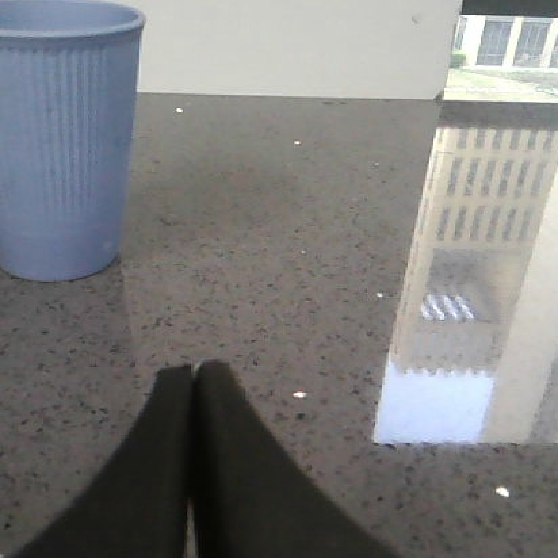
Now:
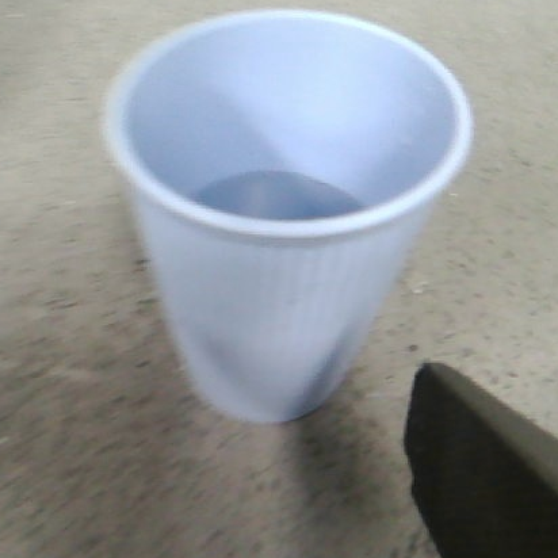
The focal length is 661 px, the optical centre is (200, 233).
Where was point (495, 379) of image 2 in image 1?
[220, 255]
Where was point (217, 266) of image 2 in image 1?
[1, 80]
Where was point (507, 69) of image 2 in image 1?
[241, 133]
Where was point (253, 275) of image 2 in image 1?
[24, 84]
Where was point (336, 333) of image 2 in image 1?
[88, 158]
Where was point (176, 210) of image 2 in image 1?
out of view
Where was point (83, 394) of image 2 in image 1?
out of view
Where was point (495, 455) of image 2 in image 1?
on the gripper
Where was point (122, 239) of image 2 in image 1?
out of view
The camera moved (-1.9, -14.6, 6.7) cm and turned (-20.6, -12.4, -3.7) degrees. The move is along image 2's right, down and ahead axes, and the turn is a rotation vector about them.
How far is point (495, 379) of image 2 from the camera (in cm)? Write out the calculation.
In image 1: (220, 255)
Lens distortion: small
With the camera's turn undone = (220, 255) rotated by (20.6, 12.4, 3.7) degrees = (380, 12)
Shift in y = 12 - 379 = -367 px
Pixels from centre = 12 - 233 = -221 px
Depth = (focal length · move down - pixels from centre · move ahead) / shift = (661 · (-14.6) - (-221) · 6.7) / (-367) = (-9650.6 - (-1480.7)) / (-367) = -8169.9 / (-367) = 22.3 cm
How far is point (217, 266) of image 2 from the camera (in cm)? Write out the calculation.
In image 1: (1, 80)
Lens distortion: small
With the camera's turn undone = (1, 80) rotated by (20.6, 12.4, 3.7) degrees = (151, -204)
Shift in y = -204 - 266 = -470 px
Pixels from centre = -204 - 233 = -437 px
Depth = (focal length · move down - pixels from centre · move ahead) / shift = (661 · (-14.6) - (-437) · 6.7) / (-470) = (-9650.6 - (-2927.9)) / (-470) = -6722.7 / (-470) = 14.3 cm
